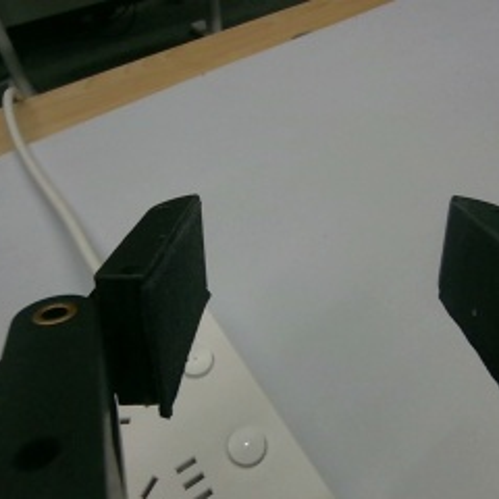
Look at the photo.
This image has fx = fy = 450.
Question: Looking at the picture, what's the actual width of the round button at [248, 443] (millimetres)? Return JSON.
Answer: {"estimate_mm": 14}

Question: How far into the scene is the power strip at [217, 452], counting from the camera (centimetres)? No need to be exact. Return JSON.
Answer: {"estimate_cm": 17}

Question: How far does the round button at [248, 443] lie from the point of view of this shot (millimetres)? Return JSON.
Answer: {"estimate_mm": 168}

